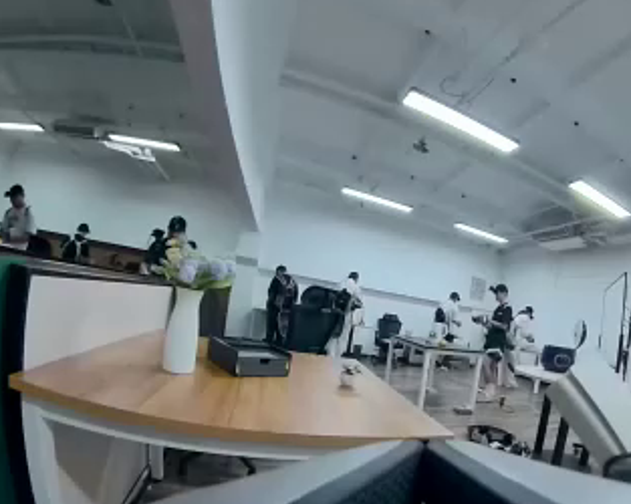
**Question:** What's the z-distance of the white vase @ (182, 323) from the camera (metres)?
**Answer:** roughly 0.87 m

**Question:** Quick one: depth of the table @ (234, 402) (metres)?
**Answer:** roughly 0.70 m

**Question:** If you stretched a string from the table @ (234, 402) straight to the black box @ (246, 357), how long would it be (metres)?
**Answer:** roughly 0.24 m

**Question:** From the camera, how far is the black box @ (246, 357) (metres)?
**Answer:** roughly 0.95 m

